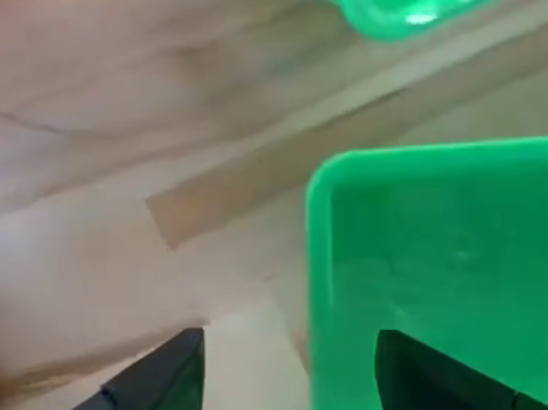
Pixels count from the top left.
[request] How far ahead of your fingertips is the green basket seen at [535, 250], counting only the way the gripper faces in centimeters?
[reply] 6.5 centimetres
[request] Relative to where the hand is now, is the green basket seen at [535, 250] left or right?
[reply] right
